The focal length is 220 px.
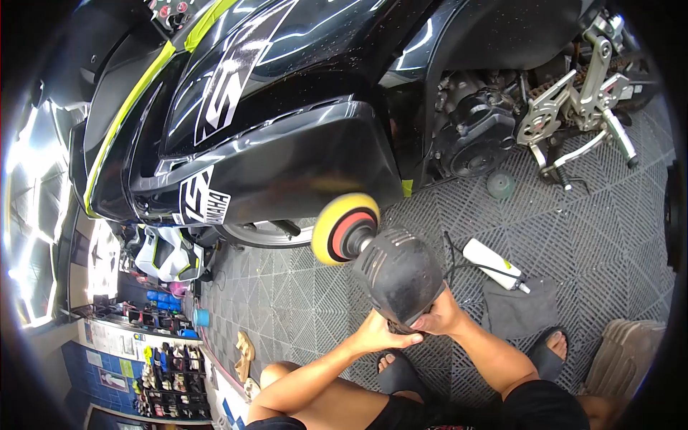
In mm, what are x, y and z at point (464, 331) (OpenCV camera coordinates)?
(177, 171, 259)

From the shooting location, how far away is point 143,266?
5.483 feet

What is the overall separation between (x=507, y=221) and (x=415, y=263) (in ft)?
1.67

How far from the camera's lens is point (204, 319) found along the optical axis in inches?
90.77

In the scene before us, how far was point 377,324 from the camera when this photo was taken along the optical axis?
0.32 metres

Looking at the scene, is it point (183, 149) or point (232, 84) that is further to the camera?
point (183, 149)

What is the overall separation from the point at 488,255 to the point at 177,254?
240.1cm

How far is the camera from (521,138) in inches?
9.89

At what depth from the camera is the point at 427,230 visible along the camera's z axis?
2.215ft

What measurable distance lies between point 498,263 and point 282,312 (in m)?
1.06

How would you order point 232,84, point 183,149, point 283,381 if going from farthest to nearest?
point 283,381 → point 183,149 → point 232,84

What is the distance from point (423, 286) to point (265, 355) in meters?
1.39

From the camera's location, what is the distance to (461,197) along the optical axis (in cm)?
62.0

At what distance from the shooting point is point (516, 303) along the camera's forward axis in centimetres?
39.3

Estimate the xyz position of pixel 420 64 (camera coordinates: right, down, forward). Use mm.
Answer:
(63, -126, 145)

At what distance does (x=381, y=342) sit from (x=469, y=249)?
371mm

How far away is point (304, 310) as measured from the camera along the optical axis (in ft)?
3.18

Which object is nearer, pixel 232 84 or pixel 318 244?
pixel 232 84

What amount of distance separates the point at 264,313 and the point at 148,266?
5.694 ft

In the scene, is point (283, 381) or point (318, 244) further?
point (283, 381)

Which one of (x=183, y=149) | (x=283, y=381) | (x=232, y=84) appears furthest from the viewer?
(x=283, y=381)

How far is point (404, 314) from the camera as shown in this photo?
193mm

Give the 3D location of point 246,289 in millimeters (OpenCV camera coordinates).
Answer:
(-750, 560, 1497)
